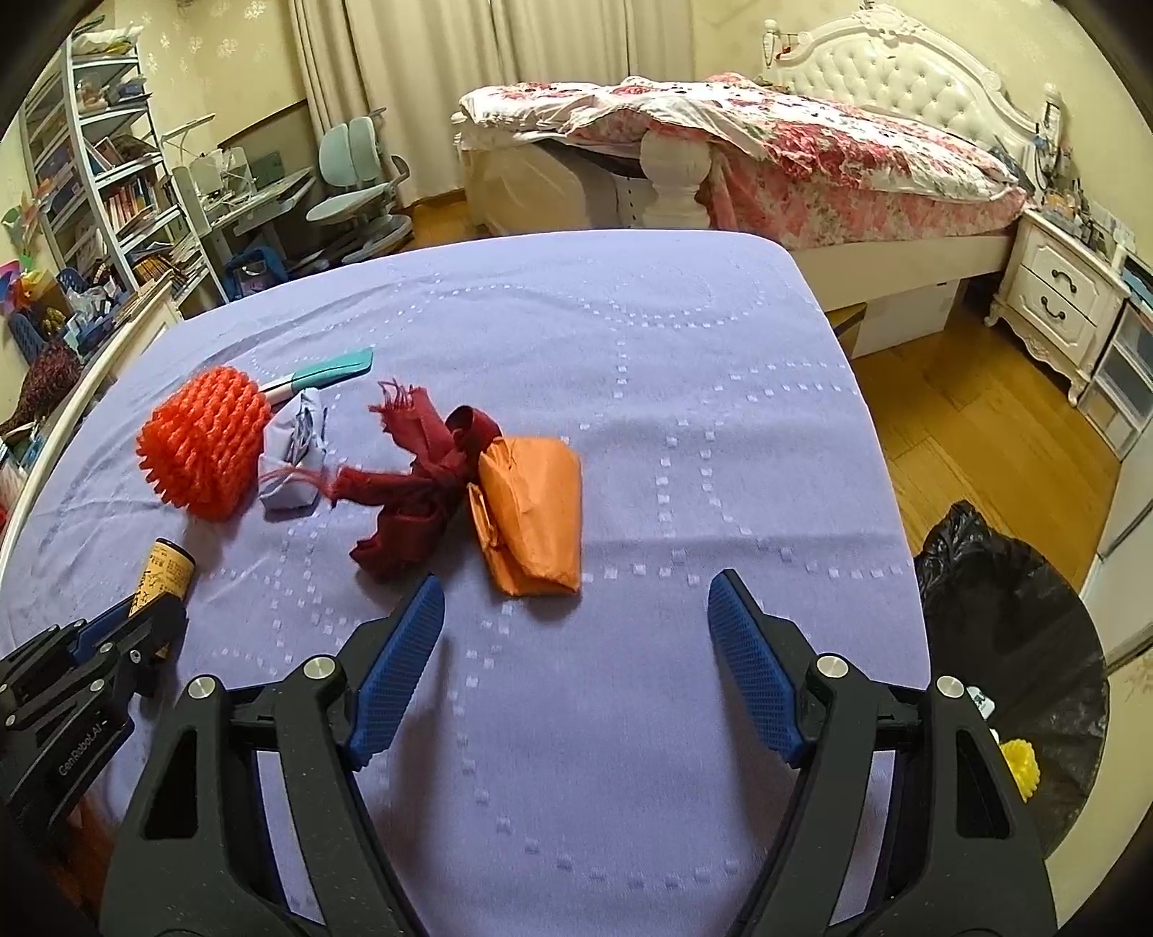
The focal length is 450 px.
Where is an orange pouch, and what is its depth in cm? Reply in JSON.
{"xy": [537, 516], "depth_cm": 12.5}
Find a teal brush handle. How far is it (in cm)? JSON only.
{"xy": [332, 371], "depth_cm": 21.0}
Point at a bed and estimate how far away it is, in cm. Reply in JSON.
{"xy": [793, 145], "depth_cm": 47.6}
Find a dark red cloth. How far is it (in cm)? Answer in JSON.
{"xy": [418, 483], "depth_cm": 12.4}
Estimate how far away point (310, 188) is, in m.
1.755
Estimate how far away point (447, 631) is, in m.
0.120
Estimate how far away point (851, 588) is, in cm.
10.9
